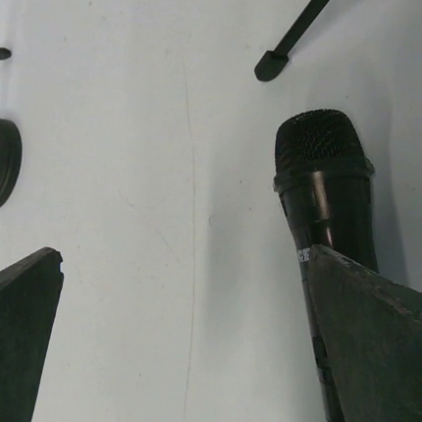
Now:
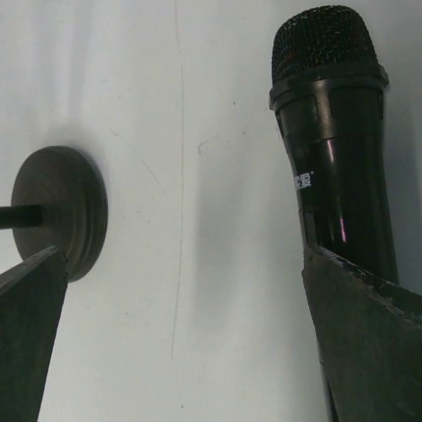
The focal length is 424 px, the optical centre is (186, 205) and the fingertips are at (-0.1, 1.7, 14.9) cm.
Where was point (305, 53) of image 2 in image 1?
[303, 148]
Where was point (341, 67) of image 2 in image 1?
[333, 160]
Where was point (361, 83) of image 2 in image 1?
[351, 174]
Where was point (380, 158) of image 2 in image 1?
[370, 235]
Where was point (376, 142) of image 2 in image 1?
[365, 222]
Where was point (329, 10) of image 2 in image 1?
[322, 113]
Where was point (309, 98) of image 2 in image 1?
[308, 186]
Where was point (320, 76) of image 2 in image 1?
[316, 167]
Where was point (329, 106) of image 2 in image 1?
[325, 192]
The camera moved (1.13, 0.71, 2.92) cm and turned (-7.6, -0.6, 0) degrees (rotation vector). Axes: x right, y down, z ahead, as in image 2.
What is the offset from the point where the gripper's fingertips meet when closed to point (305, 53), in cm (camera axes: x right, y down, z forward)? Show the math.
In image 1: (303, 148)
Lens distortion: small
Corrected for the turn = (303, 148) rotated by (7.6, 0.6, 0) degrees = (311, 89)
Parallax in y = 89 - 53 = 36 px
Pixels from centre = 89 - 205 = -116 px
Depth = (focal length × move down - pixels from centre × move ahead) / parallax = (424 × 0.71 - (-116) × 2.92) / 36 = (301.04 - (-338.72)) / 36 = 639.76 / 36 = 17.8 cm
Right of the camera = (x - centre x) × depth / focal length = (305 - 186) × 17.8 / 424 = 5.0 cm
Down from the camera = (y - centre y) × depth / focal length = (53 - 205) × 17.8 / 424 = -6.4 cm
From the fingertips = (right, down, depth) - fingertips = (5.0, -6.4, 17.8) - (-0.1, 1.7, 14.9) = (5.1, -8.1, 2.9) cm
Between the fingers? no
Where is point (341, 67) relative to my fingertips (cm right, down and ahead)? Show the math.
In image 1: (333, 160)
Lens distortion: small
Corrected for the turn = (333, 160) rotated by (7.6, 0.6, 0) degrees = (342, 102)
Parallax in y = 102 - 67 = 35 px
Pixels from centre = 102 - 205 = -103 px
Depth = (focal length × move down - pixels from centre × move ahead) / parallax = (424 × 0.71 - (-103) × 2.92) / 35 = (301.04 - (-300.76)) / 35 = 601.8 / 35 = 17.2 cm
Right of the camera = (x - centre x) × depth / focal length = (341 - 186) × 17.2 / 424 = 6.3 cm
Down from the camera = (y - centre y) × depth / focal length = (67 - 205) × 17.2 / 424 = -5.6 cm
From the fingertips = (right, down, depth) - fingertips = (6.3, -5.6, 17.2) - (-0.1, 1.7, 14.9) = (6.4, -7.3, 2.3) cm
Between the fingers? no
